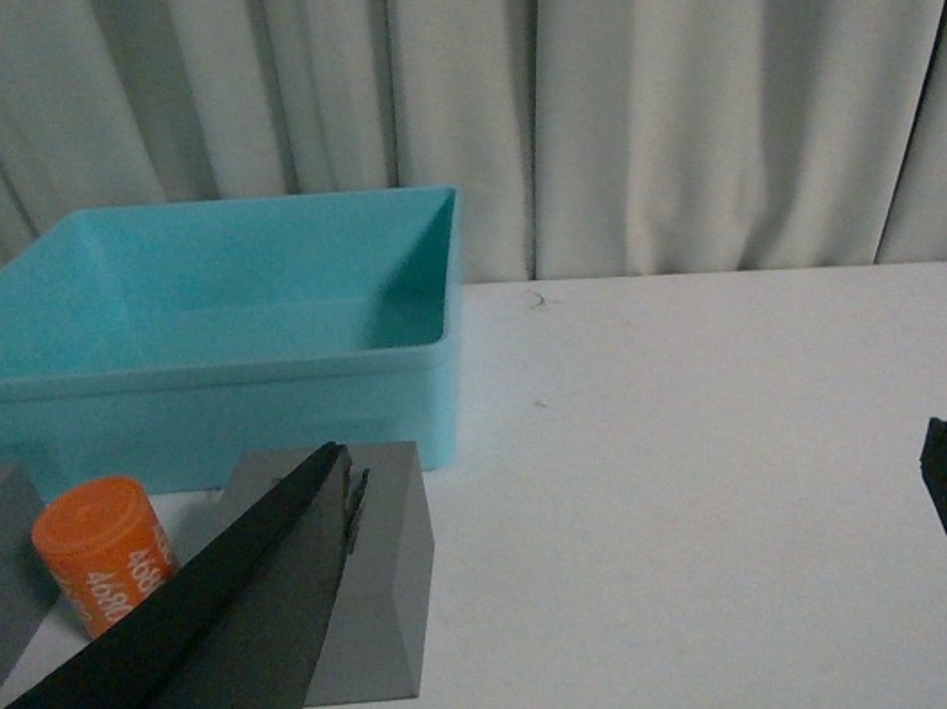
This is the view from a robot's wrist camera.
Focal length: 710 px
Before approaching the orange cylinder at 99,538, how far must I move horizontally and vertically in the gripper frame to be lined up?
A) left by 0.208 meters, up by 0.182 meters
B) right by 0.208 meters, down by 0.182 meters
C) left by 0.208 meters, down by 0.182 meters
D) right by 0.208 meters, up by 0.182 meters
C
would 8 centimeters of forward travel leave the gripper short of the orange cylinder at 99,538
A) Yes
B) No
A
